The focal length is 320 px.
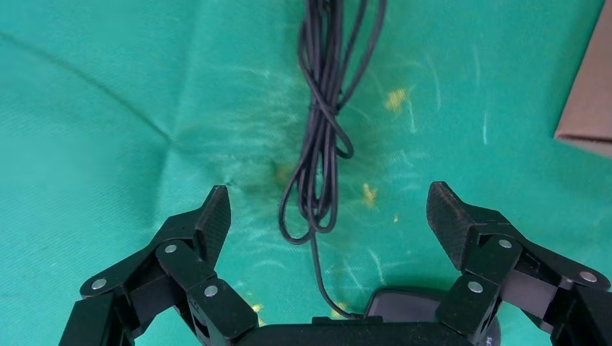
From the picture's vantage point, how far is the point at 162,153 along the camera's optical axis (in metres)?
0.152

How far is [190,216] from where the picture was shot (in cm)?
11.8

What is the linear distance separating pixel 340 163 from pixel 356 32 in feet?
0.233

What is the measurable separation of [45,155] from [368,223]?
6.66 inches

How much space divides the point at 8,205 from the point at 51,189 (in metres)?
0.018

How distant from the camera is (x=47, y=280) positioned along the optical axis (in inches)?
5.92

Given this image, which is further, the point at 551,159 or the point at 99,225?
the point at 551,159

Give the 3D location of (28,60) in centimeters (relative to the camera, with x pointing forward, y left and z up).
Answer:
(12.8, 11.5, 4.8)

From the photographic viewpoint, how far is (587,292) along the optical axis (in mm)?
83

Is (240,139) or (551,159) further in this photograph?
(551,159)

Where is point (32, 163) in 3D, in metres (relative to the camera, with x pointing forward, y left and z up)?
(0.137, 0.121, 0.006)

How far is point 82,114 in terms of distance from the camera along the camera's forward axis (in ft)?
0.454

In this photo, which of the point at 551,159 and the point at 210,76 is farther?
the point at 551,159

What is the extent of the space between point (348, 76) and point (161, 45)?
93mm

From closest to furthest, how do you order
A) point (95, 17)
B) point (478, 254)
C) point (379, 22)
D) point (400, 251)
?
point (478, 254)
point (95, 17)
point (379, 22)
point (400, 251)

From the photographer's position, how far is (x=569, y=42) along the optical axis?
8.26 inches

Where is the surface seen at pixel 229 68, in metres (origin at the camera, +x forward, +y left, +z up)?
(0.151, 0.038, 0.052)

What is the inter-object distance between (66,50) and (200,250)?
103 millimetres

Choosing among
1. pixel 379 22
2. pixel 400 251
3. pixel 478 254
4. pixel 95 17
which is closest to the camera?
pixel 478 254

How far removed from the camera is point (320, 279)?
0.629 ft

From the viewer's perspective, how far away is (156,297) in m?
0.097

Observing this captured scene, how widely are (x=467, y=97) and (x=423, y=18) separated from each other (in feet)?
0.187

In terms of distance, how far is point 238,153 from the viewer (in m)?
0.163
